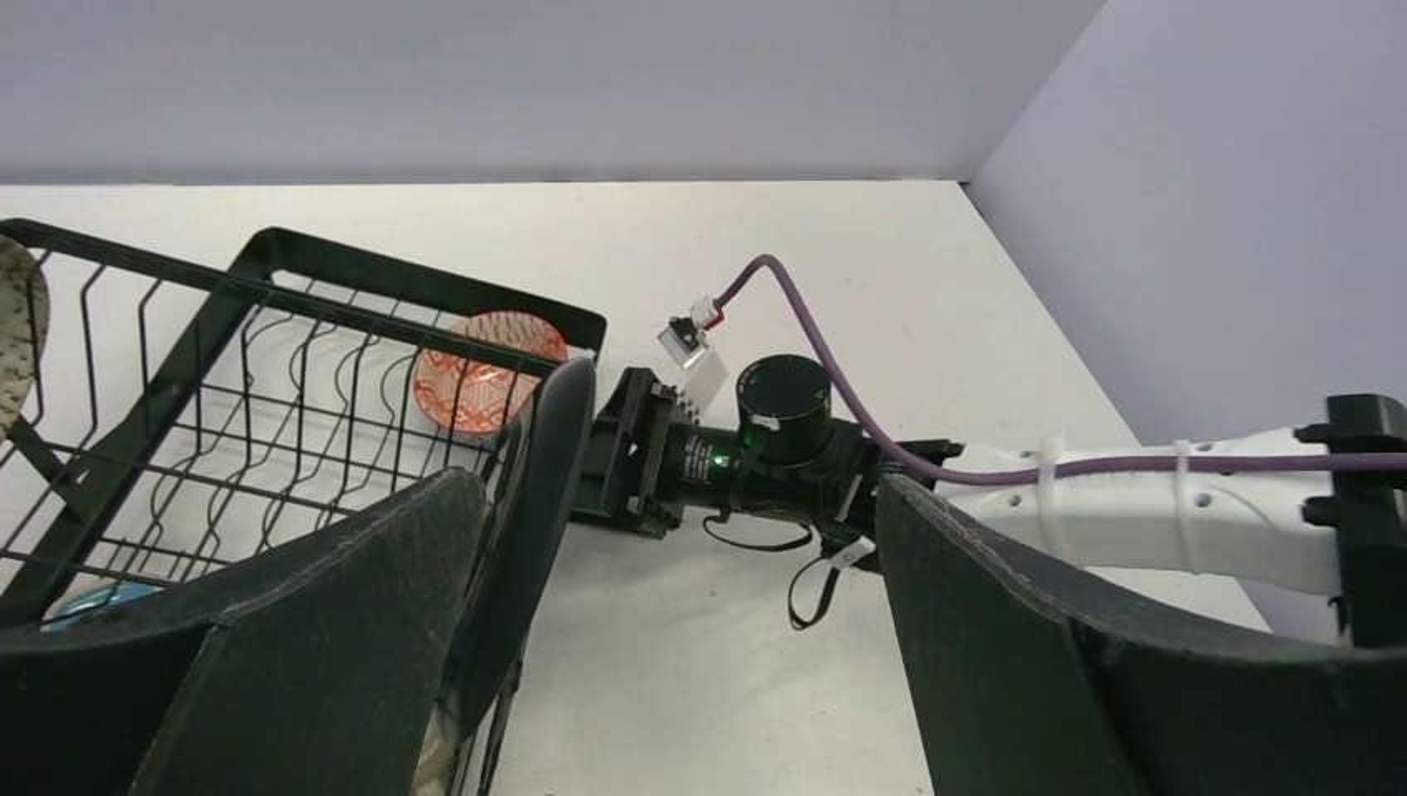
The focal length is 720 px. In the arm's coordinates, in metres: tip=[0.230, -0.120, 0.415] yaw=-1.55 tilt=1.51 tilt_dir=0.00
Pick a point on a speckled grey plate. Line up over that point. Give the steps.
Speckled grey plate: pixel (32, 332)
Going straight down, the gripper lands at: (507, 775)
Offset right in the image: about -0.241 m
Offset up in the image: about 0.128 m
Image right, in the arm's axes = (cos(yaw), sin(yaw)) = (cos(-1.55), sin(-1.55)) = (0.021, -1.000)
Image up, in the arm's axes = (-sin(yaw), cos(yaw)) = (1.000, 0.021)
Move = offset right * image right + offset up * image up = -0.241 * (0.021, -1.000) + 0.128 * (1.000, 0.021) = (0.123, 0.244) m
Target = tip + move = (0.230, -0.120) + (0.123, 0.244) = (0.353, 0.124) m
Length of the move = sqrt(0.123^2 + 0.244^2) = 0.273 m
Lined up to begin with (within 0.02 m)? 0.273 >= 0.02, so no
